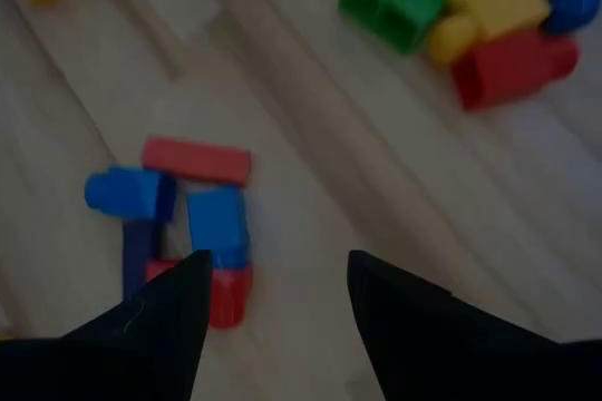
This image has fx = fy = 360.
How long is a straight line from the fingertips to the red block near x=198, y=162? No need to be exact.

16 cm

